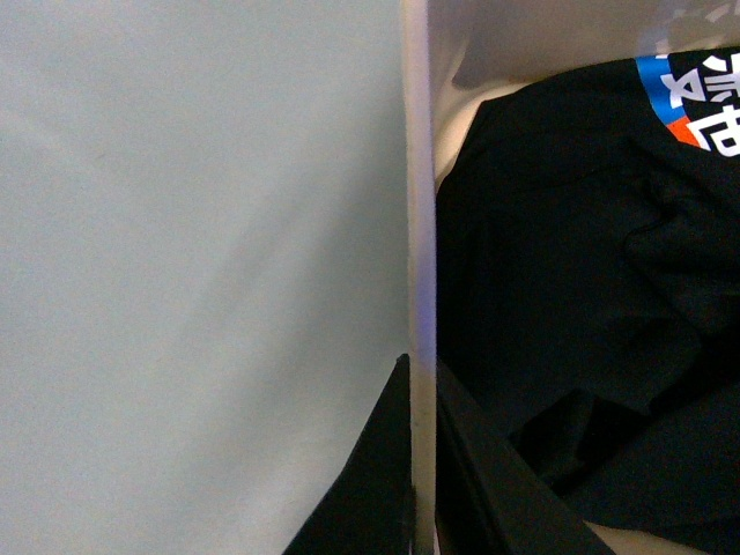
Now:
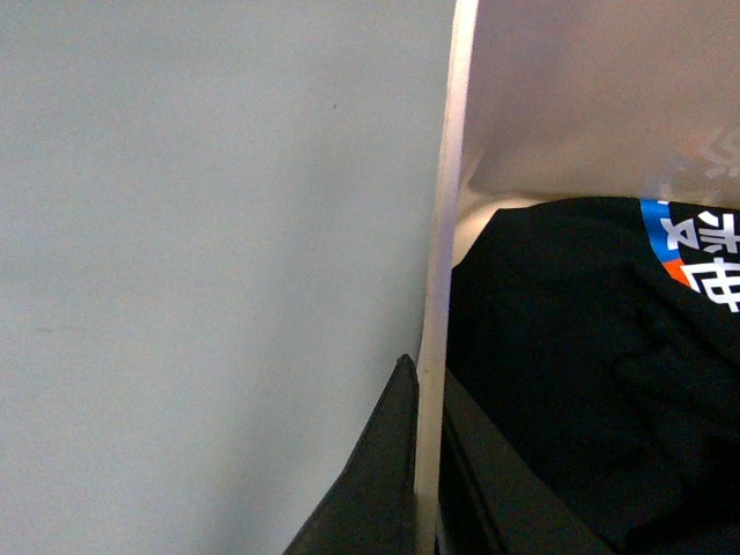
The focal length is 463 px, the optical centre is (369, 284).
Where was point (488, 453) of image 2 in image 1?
on the gripper
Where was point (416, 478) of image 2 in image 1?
on the gripper
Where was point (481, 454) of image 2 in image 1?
on the gripper
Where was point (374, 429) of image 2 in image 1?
on the gripper
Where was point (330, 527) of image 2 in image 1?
on the gripper
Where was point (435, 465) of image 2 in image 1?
on the gripper
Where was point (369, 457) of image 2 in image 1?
on the gripper
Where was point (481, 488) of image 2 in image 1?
on the gripper
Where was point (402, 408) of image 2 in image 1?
on the gripper
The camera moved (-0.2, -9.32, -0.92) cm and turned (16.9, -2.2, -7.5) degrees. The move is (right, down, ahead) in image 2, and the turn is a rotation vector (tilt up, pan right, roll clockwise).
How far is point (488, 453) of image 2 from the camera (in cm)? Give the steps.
Match in image 1: it moves with the camera, so can't triangulate
Depth ~ 7.0 cm
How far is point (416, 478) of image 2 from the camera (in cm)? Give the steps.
Match in image 1: it moves with the camera, so can't triangulate
Depth ~ 7.3 cm
